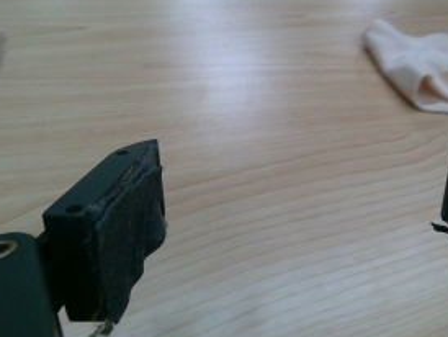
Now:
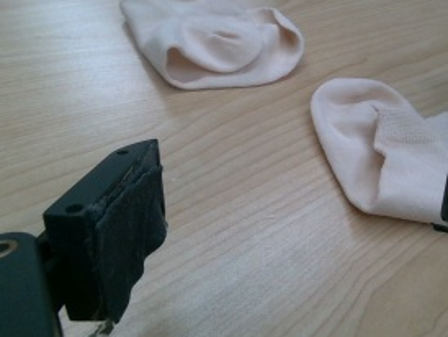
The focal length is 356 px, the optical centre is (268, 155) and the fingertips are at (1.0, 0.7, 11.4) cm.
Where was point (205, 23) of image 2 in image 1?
[439, 58]
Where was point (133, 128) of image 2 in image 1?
[390, 134]
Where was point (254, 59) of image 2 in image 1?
out of view
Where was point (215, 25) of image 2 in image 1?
out of view
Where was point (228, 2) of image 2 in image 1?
out of view
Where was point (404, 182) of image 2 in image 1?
out of view
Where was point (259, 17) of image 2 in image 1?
out of view
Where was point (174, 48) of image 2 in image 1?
[427, 76]
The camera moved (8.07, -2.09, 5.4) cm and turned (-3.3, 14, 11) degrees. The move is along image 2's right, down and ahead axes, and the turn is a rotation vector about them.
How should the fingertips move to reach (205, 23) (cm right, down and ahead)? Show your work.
Same point in image 1: (439, 58)
Lens distortion: small
Corrected for the turn = (439, 58) rotated by (3.3, -14, -11) degrees = (322, 22)
Parallax in x = 322 - 205 = 117 px
Pixels from centre = 322 - 268 = 54 px
Depth = (focal length · move right - pixels from centre · move ahead) / parallax = (356 · 8.07 - 54 · 5.4) / 117 = (2872.92 - 291.6) / 117 = 2581.32 / 117 = 22.1 cm
Right of the camera = (x - centre x) · depth / focal length = (205 - 268) · 22.1 / 356 = -3.9 cm
Down from the camera = (y - centre y) · depth / focal length = (23 - 155) · 22.1 / 356 = -8.2 cm
Offset = (right, down, depth) - fingertips = (-3.9, -8.2, 22.1) - (1.0, 0.7, 11.4) = (-4.9, -8.9, 10.7) cm
Between the fingers? no
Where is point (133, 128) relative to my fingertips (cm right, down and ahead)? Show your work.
Same point in image 1: (390, 134)
Lens distortion: small
Corrected for the turn = (390, 134) rotated by (3.3, -14, -11) degrees = (292, 101)
Parallax in x = 292 - 133 = 159 px
Pixels from centre = 292 - 268 = 24 px
Depth = (focal length · move right - pixels from centre · move ahead) / parallax = (356 · 8.07 - 24 · 5.4) / 159 = (2872.92 - 129.6) / 159 = 2743.32 / 159 = 17.3 cm
Right of the camera = (x - centre x) · depth / focal length = (133 - 268) · 17.3 / 356 = -6.6 cm
Down from the camera = (y - centre y) · depth / focal length = (128 - 155) · 17.3 / 356 = -1.3 cm
Offset = (right, down, depth) - fingertips = (-6.6, -1.3, 17.3) - (1.0, 0.7, 11.4) = (-7.6, -2.0, 5.9) cm
Between the fingers? no
